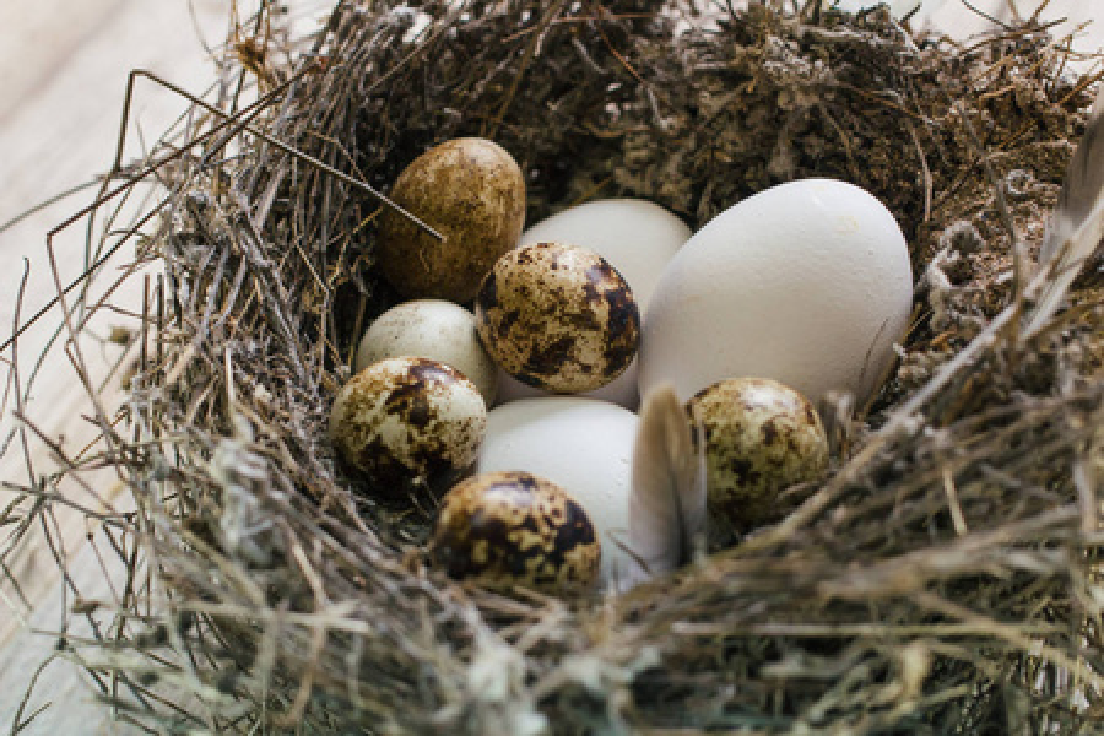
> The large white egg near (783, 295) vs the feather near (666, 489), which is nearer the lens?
Should be the feather.
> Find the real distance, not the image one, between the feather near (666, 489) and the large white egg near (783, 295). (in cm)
Roughly 5.8 centimeters in a straight line.
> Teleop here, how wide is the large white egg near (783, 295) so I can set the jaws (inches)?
1.6 inches wide.
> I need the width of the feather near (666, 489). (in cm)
Something like 1.2 centimeters.
